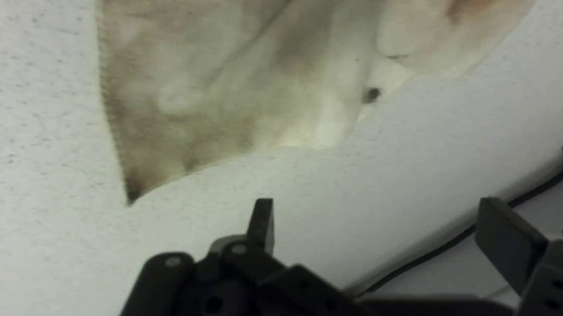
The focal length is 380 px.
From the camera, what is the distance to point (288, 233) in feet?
1.35

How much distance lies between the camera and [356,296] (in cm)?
65.3

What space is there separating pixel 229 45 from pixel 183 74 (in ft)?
0.10

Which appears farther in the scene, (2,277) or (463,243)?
(463,243)

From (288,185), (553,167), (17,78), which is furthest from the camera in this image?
(553,167)

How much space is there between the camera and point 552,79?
12.99 inches

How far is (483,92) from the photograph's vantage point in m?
0.31

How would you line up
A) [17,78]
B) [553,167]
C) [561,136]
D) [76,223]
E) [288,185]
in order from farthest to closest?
[553,167] → [561,136] → [288,185] → [76,223] → [17,78]

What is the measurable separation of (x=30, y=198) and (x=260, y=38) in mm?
182

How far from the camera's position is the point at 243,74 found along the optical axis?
0.736 ft

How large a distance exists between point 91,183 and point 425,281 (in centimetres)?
51.8

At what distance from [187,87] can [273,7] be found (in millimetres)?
66

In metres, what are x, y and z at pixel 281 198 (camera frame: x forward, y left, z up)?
(0.348, 0.000, -0.038)

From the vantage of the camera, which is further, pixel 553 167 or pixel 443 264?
pixel 443 264

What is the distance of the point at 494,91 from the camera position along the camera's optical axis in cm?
31.8

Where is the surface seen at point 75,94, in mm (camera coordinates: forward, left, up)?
(204, 107, 33)

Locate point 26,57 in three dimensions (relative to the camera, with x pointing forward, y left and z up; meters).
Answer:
(0.182, 0.118, 0.047)

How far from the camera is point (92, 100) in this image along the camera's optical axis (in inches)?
8.24

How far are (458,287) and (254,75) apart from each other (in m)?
0.50

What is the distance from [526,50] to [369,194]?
0.19 meters

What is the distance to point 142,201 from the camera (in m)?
0.29

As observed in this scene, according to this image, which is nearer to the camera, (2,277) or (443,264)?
(2,277)

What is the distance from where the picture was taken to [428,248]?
59.3cm
